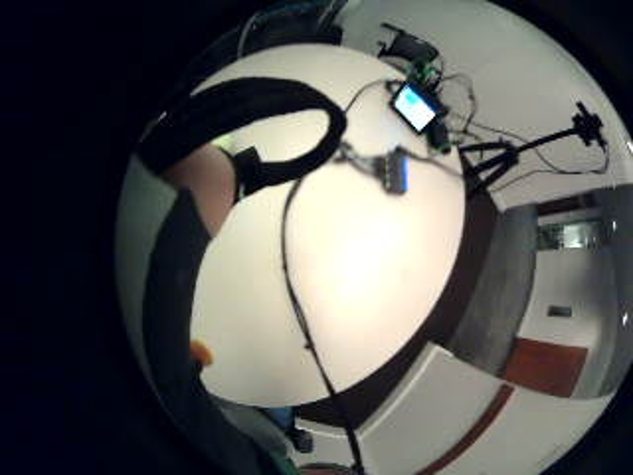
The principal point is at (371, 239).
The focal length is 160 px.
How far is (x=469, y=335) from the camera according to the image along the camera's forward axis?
1145 millimetres

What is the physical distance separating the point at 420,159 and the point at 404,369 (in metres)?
1.490

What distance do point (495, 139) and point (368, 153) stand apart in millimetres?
1461

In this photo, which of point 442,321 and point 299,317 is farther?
point 442,321

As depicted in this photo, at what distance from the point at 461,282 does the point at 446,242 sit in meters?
1.232

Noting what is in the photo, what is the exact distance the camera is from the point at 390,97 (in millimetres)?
328

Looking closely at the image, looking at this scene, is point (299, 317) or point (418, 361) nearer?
point (299, 317)

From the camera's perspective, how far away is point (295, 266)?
228mm

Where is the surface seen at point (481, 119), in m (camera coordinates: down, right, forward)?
(-1.009, 0.931, 0.892)

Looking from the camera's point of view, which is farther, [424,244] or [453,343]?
[453,343]

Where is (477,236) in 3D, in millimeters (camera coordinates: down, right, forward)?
(-29, 1054, 1381)

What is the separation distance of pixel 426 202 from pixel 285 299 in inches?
12.46

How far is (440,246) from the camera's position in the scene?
32.2 cm

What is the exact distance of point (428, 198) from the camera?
0.323 m

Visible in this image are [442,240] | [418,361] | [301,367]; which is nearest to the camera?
[301,367]

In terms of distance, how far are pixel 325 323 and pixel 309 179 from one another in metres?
0.238

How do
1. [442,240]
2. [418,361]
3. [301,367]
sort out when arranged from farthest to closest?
[418,361]
[442,240]
[301,367]

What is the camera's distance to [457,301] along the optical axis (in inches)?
50.34

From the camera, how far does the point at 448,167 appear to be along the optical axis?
35.5 cm

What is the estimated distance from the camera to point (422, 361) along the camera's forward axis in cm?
102.7

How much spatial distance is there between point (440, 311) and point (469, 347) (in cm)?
50.2

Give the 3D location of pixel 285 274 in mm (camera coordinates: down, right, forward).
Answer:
(52, -127, 216)

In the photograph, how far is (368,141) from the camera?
29.2 centimetres
